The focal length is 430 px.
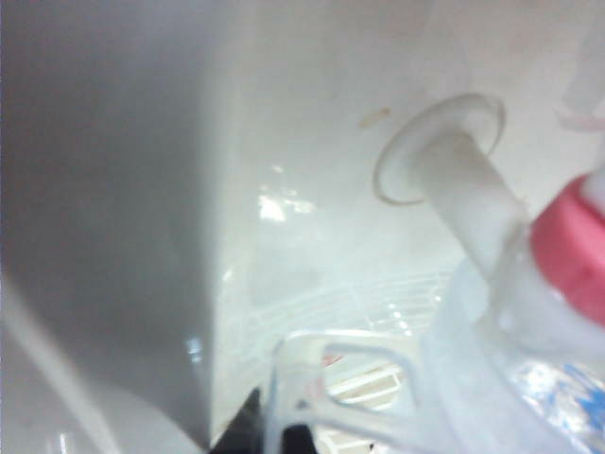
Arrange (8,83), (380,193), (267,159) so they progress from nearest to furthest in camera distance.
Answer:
(8,83)
(267,159)
(380,193)

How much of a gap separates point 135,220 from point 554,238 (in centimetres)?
7.3

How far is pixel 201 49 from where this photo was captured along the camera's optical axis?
6.6cm

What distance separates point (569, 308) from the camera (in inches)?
2.60

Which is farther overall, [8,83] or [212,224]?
[212,224]

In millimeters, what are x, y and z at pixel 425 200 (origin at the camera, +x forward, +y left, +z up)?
(115, -31, 8)

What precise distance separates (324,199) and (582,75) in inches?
2.71

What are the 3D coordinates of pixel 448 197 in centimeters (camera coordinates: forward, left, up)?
(9.7, -3.1, 0.7)

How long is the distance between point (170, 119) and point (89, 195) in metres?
0.020

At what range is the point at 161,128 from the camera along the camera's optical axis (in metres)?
0.072

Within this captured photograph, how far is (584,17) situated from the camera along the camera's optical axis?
90 millimetres

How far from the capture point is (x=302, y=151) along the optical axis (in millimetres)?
87

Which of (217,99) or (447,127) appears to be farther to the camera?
(447,127)

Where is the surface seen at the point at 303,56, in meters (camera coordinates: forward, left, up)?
(0.072, 0.001, 0.029)

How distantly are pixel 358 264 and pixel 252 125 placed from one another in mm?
63

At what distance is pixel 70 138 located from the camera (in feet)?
0.220

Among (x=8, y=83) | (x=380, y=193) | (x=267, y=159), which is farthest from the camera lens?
(x=380, y=193)

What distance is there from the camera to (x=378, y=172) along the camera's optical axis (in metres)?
0.101

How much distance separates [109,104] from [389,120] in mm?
53

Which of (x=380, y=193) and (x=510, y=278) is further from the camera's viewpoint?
(x=380, y=193)

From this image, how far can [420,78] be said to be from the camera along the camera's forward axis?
3.35 inches

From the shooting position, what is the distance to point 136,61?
6.3cm
